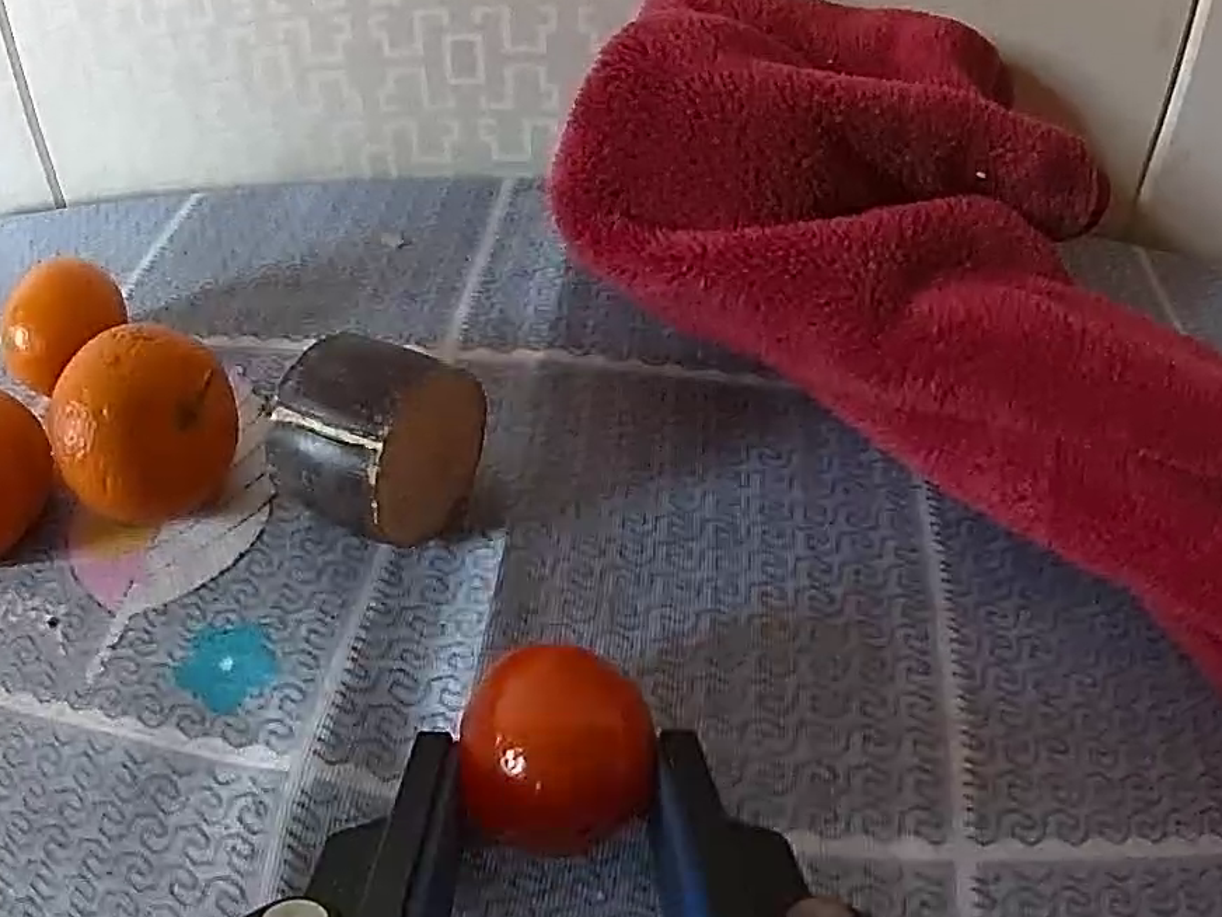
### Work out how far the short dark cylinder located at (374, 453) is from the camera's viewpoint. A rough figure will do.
Its depth is about 14 centimetres.

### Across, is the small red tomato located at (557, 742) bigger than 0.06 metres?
No

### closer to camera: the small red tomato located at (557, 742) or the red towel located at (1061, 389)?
The small red tomato, it seems.

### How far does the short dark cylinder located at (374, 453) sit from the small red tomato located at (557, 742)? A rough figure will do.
The distance is about 6 centimetres.

